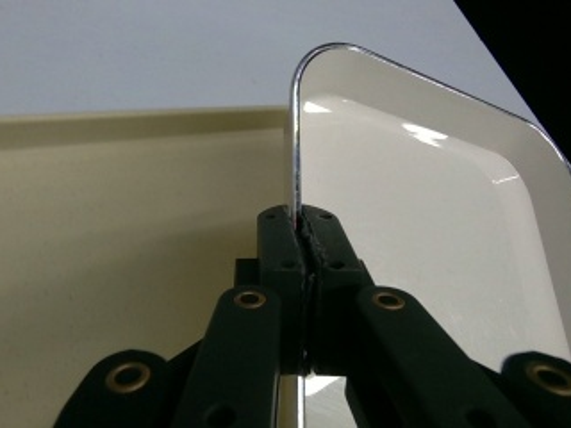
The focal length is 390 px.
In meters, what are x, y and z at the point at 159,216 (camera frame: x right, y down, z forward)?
(-0.053, 0.001, 0.159)

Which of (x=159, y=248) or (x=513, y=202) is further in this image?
(x=513, y=202)

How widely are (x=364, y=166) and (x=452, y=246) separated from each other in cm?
5.2

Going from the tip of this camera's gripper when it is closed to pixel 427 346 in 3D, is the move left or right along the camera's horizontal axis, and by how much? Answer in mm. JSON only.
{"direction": "right", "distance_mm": 19}

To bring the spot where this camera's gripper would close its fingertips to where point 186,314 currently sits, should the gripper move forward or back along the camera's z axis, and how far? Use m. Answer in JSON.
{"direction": "forward", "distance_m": 0.034}

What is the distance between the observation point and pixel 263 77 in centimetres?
23.7

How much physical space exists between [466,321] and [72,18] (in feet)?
0.73

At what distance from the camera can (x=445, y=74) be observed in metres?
0.38

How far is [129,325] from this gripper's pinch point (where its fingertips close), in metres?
0.07

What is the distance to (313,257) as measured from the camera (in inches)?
3.39

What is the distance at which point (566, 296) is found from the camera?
173 millimetres

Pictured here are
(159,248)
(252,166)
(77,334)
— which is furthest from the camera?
(252,166)

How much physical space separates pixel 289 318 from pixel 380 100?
122 mm

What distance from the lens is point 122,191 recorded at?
154 mm

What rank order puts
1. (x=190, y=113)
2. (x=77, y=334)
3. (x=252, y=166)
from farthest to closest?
(x=252, y=166), (x=190, y=113), (x=77, y=334)

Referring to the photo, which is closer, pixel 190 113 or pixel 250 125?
pixel 190 113

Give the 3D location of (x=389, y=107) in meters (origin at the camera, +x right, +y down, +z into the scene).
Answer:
(0.046, -0.047, 0.174)

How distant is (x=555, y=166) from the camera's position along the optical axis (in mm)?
190

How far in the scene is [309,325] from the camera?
0.08 meters

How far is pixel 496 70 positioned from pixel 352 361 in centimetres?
49.1

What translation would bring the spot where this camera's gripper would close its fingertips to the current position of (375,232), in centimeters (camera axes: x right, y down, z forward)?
(3.1, -0.1, 3.1)

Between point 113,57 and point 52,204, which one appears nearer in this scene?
point 52,204

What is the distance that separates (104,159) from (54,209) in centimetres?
3.0

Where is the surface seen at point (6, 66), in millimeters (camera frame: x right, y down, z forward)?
(-117, -62, 153)

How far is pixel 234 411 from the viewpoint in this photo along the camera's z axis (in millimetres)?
48

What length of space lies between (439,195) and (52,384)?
0.542 ft

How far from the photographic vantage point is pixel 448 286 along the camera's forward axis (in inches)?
6.22
